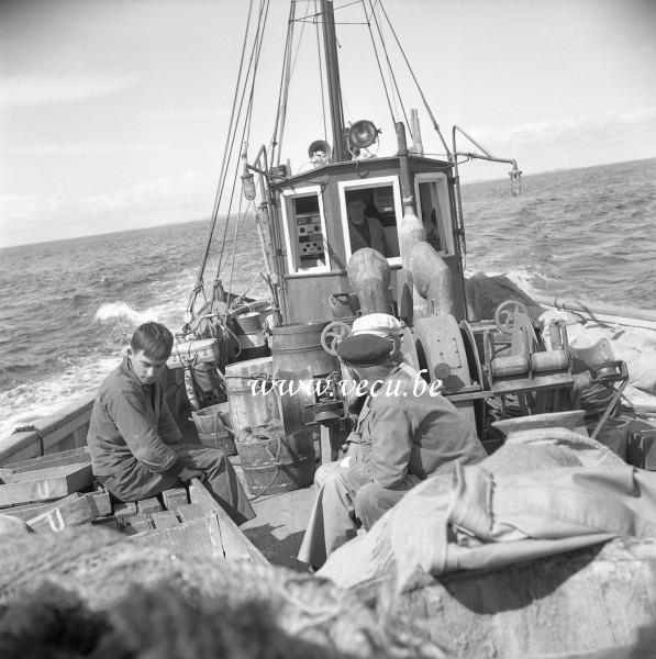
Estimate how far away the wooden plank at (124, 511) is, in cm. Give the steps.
Edges: (115, 510), (137, 510)
True size ≈ 13.4 cm
Apparent size = 137 − 115 = 22 px
Focal length ≈ 740 px
Depth = focal length × true size ÷ apparent size = 740 × 13.4 ÷ 22 = 450.7 cm
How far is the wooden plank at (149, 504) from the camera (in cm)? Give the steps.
Edges: (136, 506), (161, 504)
True size ≈ 14.9 cm
Apparent size = √((161 − 136)² + (506 − 504)²) = 25 px
Depth = focal length × true size ÷ apparent size = 740 × 14.9 ÷ 25 = 441.0 cm
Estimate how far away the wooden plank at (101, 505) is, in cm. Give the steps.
Edges: (98, 489), (107, 516)
True size ≈ 16.6 cm
Apparent size = √((107 − 98)² + (516 − 489)²) = 28 px
Depth = focal length × true size ÷ apparent size = 740 × 16.6 ÷ 28 = 438.7 cm
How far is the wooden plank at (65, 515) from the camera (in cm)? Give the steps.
Edges: (26, 524), (95, 505)
True size ≈ 38.8 cm
Apparent size = √((95 − 26)² + (524 − 505)²) = 72 px
Depth = focal length × true size ÷ apparent size = 740 × 38.8 ÷ 72 = 398.8 cm
